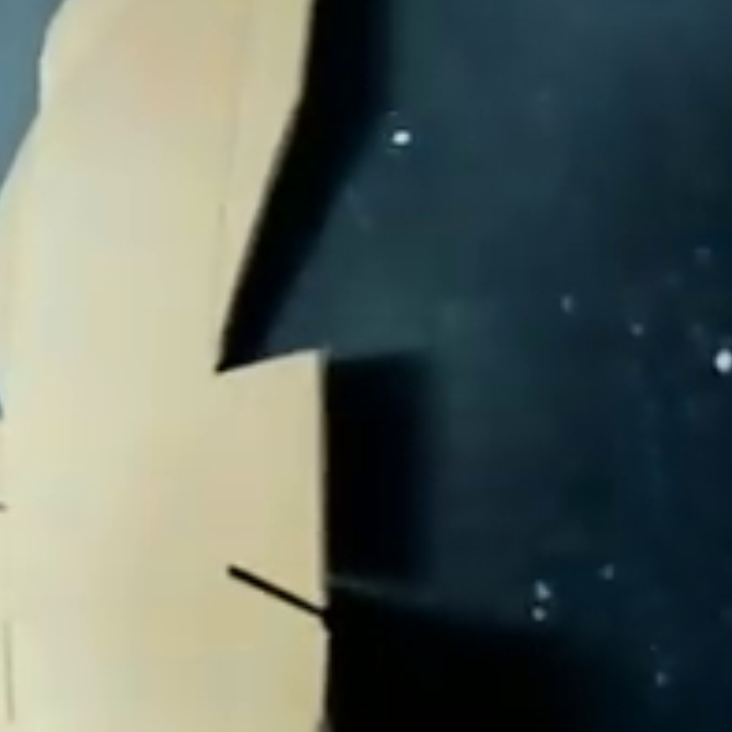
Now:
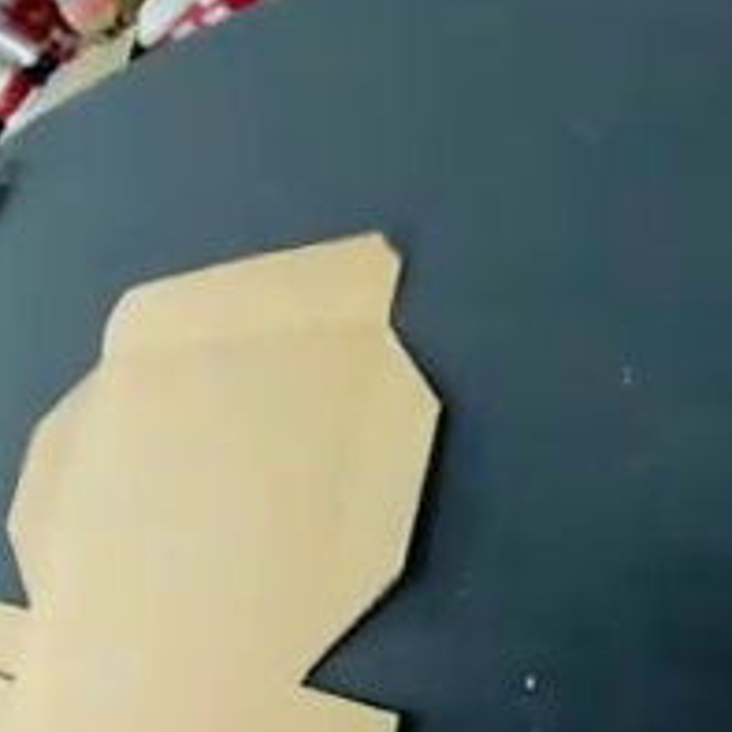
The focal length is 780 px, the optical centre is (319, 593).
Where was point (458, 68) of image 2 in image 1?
out of view
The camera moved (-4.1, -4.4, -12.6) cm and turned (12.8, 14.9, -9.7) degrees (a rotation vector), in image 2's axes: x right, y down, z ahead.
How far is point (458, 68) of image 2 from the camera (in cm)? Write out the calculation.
Match in image 1: out of view, so can't triangulate
Depth by eye ≈ 29.4 cm
